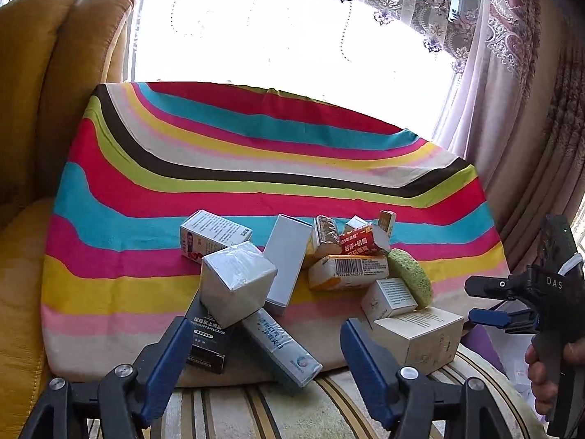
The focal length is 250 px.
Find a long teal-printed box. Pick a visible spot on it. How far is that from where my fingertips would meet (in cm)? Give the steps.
Where the fingertips would meet: pixel (265, 318), depth ≈ 13.1 cm
Long teal-printed box: pixel (282, 347), depth ≈ 17.8 cm
Forward = object depth − fingertip depth = 17.8 − 13.1 = 4.7 cm
Right of the fingertips ≈ 1.3 cm
Down from the fingertips ≈ 3.6 cm
Distance = √(forward² + right² + down²) = √(4.7² + 1.3² + 3.6²) = 6.1 cm
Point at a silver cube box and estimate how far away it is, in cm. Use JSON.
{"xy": [237, 283], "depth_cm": 15.1}
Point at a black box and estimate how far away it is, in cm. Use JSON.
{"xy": [206, 339], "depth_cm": 16.5}
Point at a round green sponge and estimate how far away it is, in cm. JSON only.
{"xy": [412, 277], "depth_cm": 22.3}
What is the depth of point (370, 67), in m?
0.55
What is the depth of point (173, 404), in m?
0.16
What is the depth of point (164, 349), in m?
0.08
